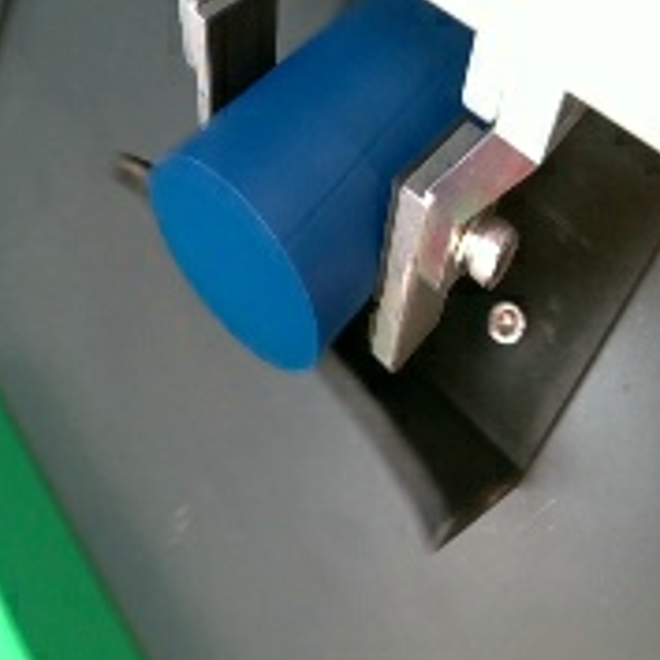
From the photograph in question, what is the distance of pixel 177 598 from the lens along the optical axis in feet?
0.817

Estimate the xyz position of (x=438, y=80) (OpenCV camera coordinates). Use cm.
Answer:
(2.5, -4.3, 13.9)

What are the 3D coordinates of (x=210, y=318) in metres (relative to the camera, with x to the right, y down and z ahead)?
(-0.051, -0.003, 0.245)

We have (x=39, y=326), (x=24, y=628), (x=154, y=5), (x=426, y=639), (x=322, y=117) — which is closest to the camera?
(x=322, y=117)

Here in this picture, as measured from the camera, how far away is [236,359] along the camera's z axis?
0.238m

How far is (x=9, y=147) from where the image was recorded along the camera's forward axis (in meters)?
0.320

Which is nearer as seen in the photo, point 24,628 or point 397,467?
point 397,467

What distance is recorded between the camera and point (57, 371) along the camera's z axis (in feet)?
0.963

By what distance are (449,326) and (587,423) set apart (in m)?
0.045

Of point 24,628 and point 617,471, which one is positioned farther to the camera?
point 24,628

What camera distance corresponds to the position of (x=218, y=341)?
0.243 m

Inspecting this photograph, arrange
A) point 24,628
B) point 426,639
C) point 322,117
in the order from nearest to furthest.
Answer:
point 322,117 → point 426,639 → point 24,628

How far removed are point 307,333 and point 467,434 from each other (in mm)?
69

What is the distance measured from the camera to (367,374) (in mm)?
153

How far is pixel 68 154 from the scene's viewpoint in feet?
0.966

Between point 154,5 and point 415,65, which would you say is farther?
point 154,5

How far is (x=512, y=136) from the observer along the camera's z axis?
0.101m

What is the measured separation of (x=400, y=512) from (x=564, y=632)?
0.183ft

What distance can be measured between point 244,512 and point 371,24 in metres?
0.149

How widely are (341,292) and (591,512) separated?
0.332ft

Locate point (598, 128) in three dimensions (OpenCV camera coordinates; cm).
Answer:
(7.4, -4.2, 17.1)

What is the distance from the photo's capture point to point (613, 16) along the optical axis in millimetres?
68

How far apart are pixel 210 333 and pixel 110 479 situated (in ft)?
0.266
